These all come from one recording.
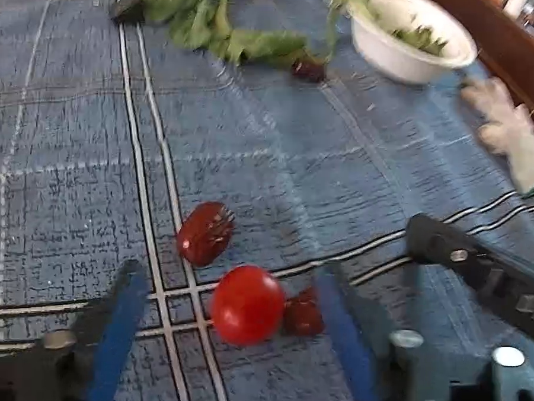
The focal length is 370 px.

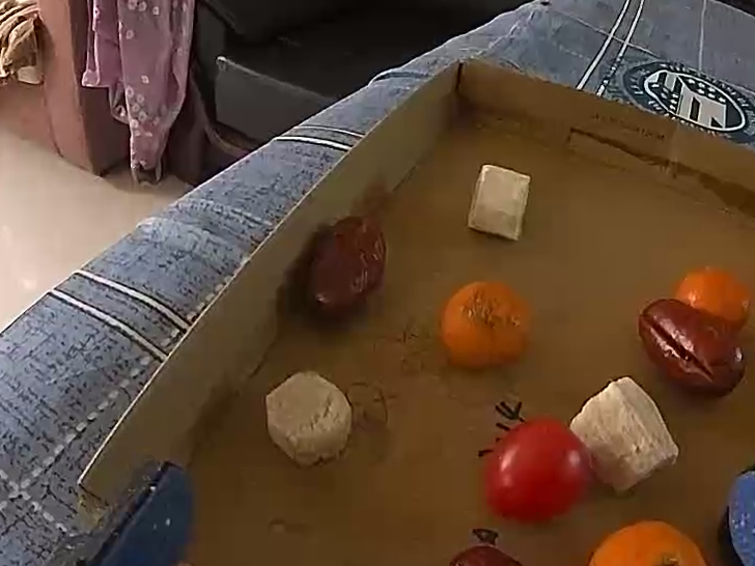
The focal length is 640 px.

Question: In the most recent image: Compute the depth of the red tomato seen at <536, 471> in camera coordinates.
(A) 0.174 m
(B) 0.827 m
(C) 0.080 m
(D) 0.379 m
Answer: A

